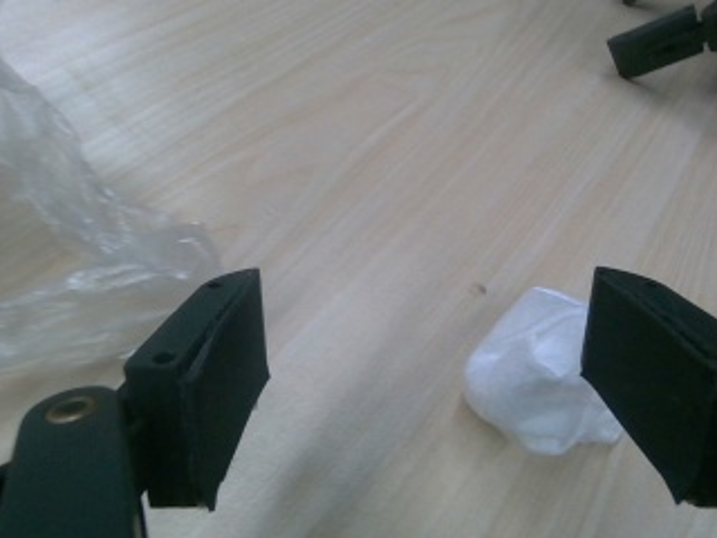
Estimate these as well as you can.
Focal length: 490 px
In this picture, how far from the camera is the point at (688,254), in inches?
Around 7.8 inches.
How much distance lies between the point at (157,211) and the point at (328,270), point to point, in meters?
Just about 0.071 meters.
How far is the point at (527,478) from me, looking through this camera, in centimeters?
It's roughly 14.6 centimeters from the lens.
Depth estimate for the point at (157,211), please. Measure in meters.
About 0.192 meters from the camera.
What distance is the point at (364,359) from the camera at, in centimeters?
Roughly 16.5 centimeters.
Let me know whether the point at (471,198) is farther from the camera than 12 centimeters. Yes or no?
Yes
